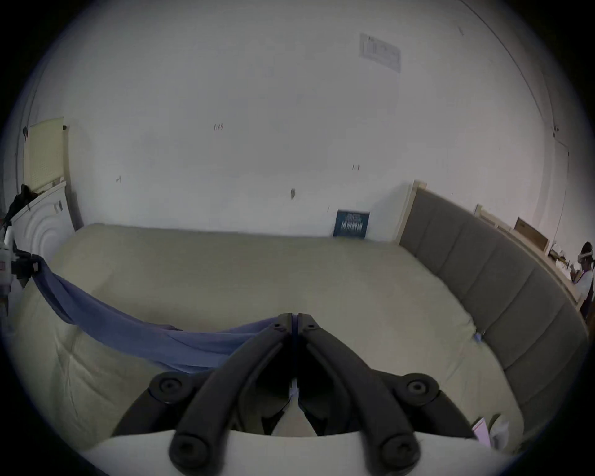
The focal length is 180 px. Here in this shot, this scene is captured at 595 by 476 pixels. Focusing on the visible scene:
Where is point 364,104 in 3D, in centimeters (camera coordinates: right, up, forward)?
(28.1, 56.2, 56.7)

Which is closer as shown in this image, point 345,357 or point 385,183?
point 345,357

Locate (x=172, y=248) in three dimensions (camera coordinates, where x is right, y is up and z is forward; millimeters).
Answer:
(-509, -39, 599)

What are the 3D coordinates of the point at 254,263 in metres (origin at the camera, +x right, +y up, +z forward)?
(-0.149, -0.086, 0.587)

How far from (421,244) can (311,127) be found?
676 mm

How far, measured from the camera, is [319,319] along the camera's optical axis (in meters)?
0.41

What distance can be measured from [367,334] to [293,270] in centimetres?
30.5

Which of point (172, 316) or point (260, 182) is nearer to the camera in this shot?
point (172, 316)

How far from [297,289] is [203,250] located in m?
0.39

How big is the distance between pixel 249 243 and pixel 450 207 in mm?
818

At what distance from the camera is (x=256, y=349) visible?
0.07 m

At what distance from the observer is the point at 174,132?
0.54 meters

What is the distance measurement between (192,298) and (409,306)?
24.91 inches

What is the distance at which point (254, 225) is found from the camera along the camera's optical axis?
80.5 centimetres

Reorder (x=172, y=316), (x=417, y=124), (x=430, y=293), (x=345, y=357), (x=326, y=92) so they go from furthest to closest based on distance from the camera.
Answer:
(x=417, y=124), (x=326, y=92), (x=430, y=293), (x=172, y=316), (x=345, y=357)

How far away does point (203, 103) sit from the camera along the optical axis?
0.51 metres

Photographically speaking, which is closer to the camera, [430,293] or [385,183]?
[430,293]

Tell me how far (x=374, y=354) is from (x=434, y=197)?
0.66 metres

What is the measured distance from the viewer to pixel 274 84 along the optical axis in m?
0.51

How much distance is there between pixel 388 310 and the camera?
0.44 m

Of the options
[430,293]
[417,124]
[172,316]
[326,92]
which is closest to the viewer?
[172,316]

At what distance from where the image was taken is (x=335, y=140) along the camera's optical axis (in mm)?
645

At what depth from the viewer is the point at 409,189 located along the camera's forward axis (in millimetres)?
762
